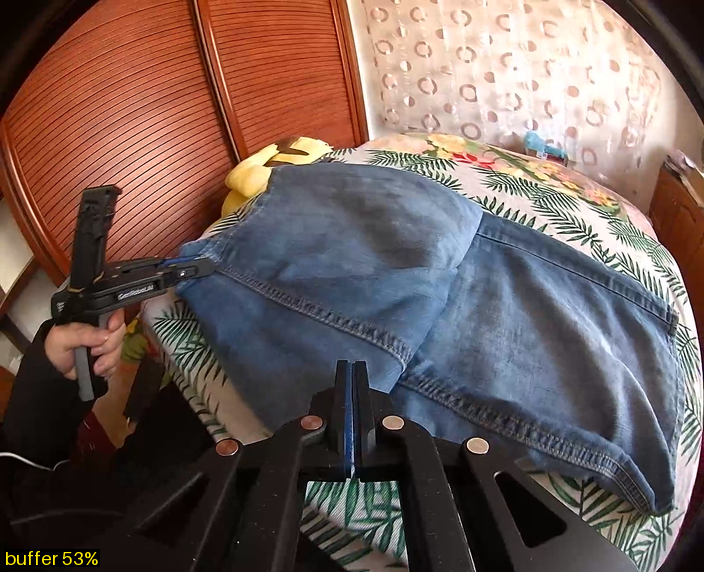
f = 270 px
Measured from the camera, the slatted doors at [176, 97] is 53.4 centimeters away.
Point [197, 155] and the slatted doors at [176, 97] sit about 21.5 centimeters from each other.
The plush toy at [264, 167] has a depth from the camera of 70.0 centimeters.
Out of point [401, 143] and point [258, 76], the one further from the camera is point [401, 143].
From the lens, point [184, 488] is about 5.0 centimeters away.
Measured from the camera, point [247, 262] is 25.6 centimeters away.
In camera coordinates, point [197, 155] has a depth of 69.0 centimeters.
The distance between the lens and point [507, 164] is 103.6 centimeters.
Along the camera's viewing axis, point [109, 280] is 21.1 centimeters out.
